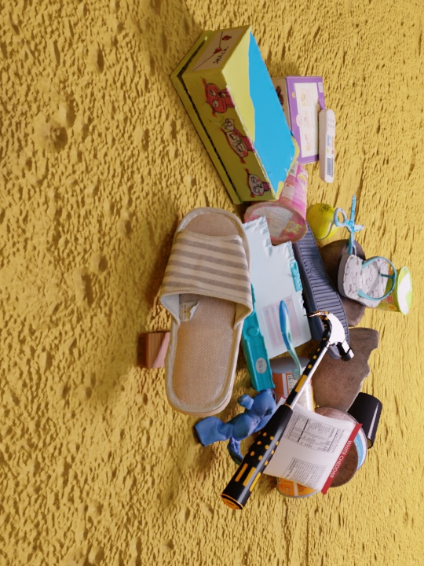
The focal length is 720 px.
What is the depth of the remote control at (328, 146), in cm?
124.6
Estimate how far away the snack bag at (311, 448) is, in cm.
111.4
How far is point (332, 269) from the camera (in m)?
1.290
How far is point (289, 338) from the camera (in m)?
1.048
